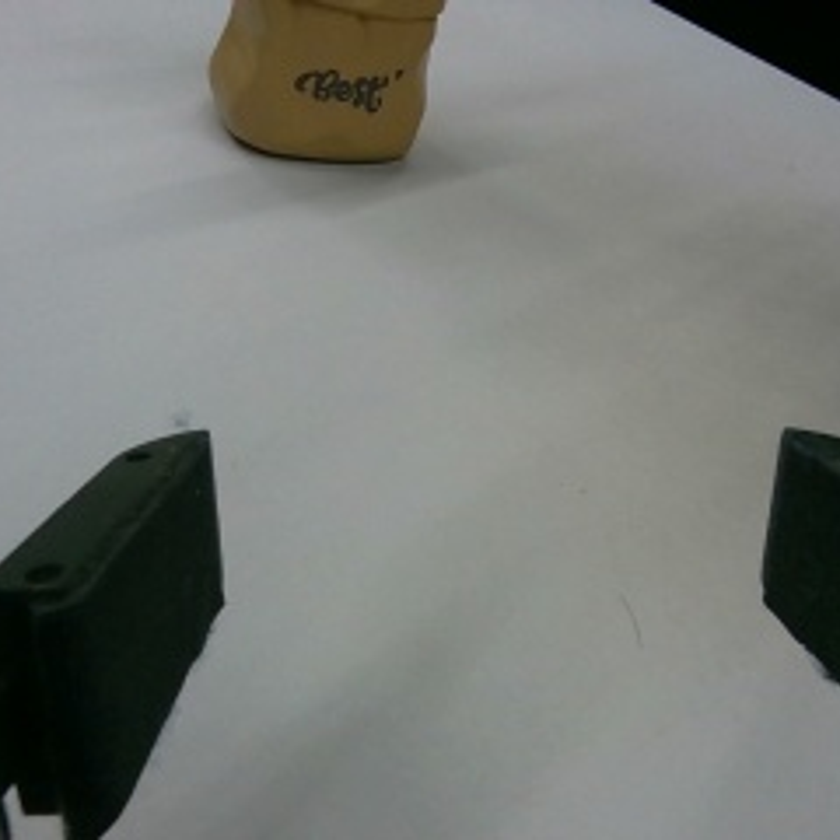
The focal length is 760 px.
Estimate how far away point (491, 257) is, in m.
0.280
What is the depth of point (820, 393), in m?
0.268
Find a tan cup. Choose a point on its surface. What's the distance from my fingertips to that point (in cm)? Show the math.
Where the fingertips would meet: pixel (502, 463), depth ≈ 11.2 cm
Tan cup: pixel (316, 68), depth ≈ 26.5 cm
Ahead = object depth − fingertip depth = 26.5 − 11.2 = 15.3 cm
Right of the fingertips ≈ -5.0 cm
Down from the fingertips ≈ -13.0 cm
Distance = √(ahead² + right² + down²) = √(15.3² + (-5.0)² + (-13.0)²) = 20.7 cm
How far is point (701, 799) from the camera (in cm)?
15.4
